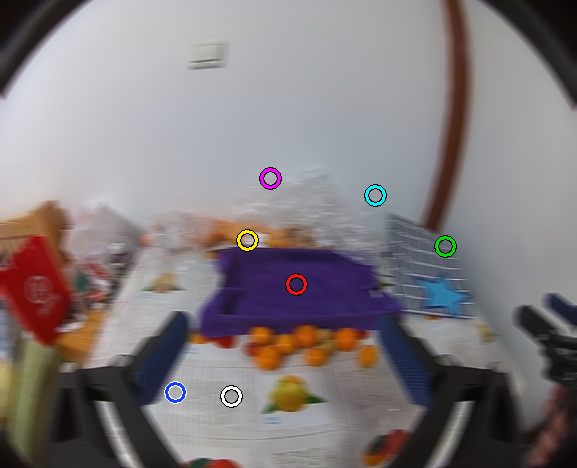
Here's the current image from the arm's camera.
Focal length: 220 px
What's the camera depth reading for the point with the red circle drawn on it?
18.6 in or so.
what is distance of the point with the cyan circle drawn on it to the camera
That's 26.5 in.
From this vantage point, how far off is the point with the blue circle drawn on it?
Roughly 9.7 in.
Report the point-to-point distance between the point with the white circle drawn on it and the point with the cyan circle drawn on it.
Around 26.7 in.
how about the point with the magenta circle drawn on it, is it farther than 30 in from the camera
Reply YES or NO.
NO.
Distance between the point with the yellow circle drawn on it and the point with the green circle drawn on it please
Best guess: 23.9 in.
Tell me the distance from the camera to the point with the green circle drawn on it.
Depth: 22.5 in.
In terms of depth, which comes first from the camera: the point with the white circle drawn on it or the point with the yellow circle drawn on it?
The point with the white circle drawn on it is closer.
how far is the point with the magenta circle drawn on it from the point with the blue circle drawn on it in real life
About 22.0 in apart.
